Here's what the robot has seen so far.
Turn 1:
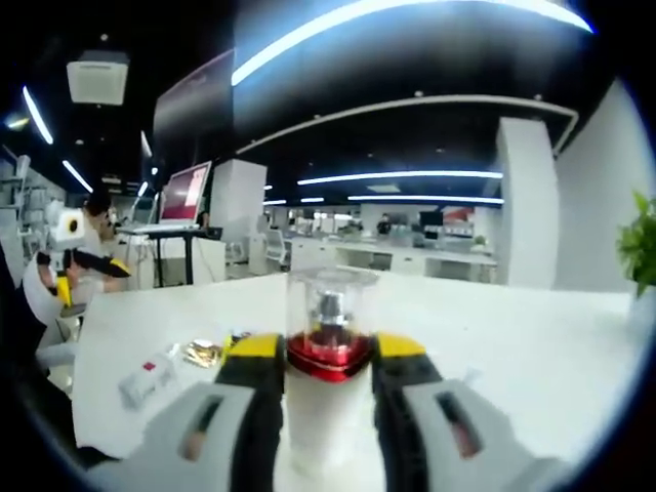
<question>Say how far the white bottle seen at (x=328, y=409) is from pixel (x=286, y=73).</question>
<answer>approximately 2.98 m</answer>
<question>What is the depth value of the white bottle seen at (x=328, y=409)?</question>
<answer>approximately 0.08 m</answer>
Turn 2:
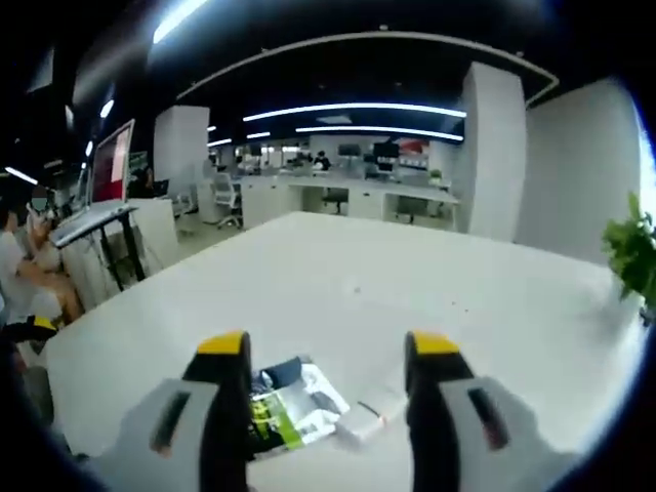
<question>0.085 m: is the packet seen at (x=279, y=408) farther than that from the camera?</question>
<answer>yes</answer>
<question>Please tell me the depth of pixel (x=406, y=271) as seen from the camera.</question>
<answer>approximately 0.50 m</answer>
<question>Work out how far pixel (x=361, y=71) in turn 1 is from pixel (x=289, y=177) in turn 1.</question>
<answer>approximately 3.65 m</answer>
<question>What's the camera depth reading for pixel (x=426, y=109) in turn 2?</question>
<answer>approximately 3.53 m</answer>
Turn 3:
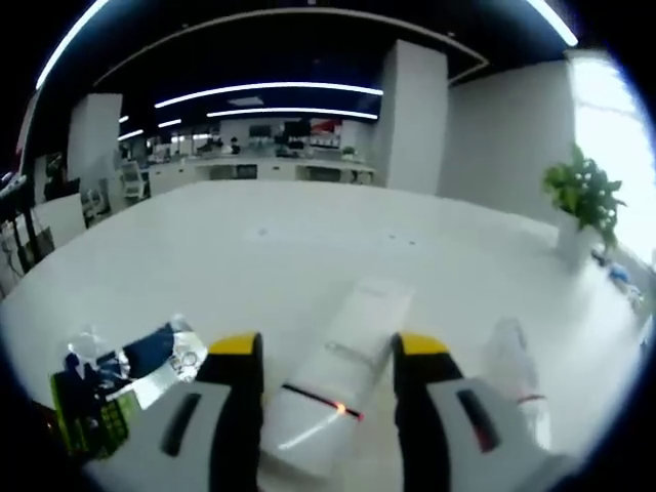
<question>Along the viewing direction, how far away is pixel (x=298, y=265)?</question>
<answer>approximately 0.24 m</answer>
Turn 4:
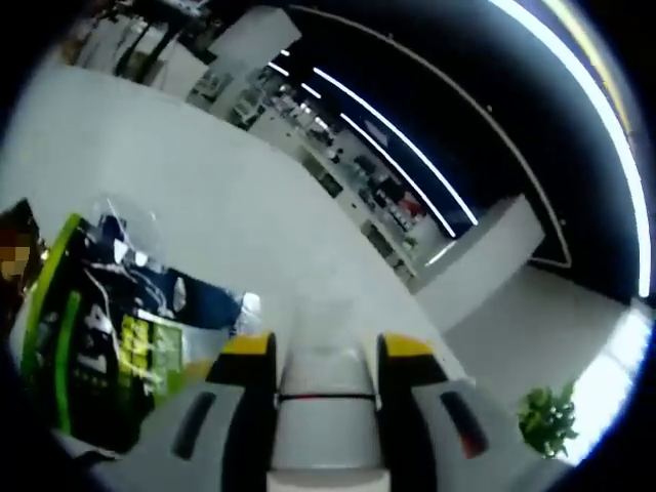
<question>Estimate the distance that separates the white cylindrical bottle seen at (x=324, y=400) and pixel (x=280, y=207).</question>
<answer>approximately 0.33 m</answer>
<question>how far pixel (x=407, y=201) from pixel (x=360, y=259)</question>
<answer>approximately 4.61 m</answer>
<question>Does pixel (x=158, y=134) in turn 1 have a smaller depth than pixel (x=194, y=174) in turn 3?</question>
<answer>yes</answer>
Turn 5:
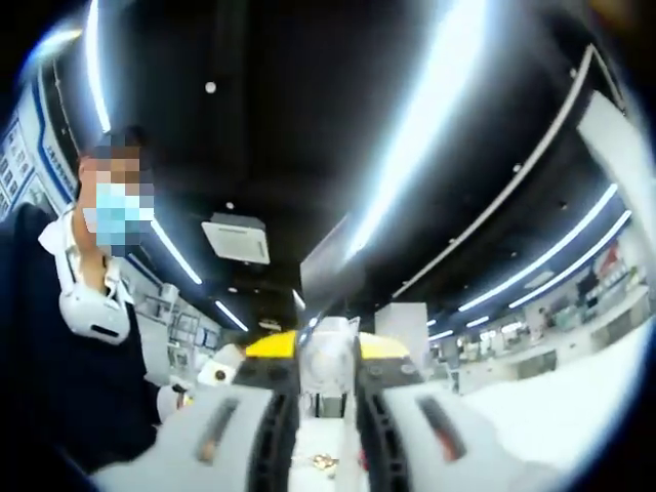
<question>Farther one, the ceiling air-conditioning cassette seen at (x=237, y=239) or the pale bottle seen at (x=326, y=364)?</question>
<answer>the ceiling air-conditioning cassette</answer>
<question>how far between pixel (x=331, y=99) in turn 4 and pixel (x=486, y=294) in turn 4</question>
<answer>approximately 4.79 m</answer>
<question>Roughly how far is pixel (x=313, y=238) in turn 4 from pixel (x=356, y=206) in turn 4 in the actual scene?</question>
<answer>approximately 1.89 m</answer>
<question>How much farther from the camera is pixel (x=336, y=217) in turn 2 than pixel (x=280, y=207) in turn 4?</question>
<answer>0.60 m</answer>
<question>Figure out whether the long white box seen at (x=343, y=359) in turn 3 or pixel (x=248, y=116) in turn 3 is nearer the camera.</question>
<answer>the long white box seen at (x=343, y=359) in turn 3</answer>
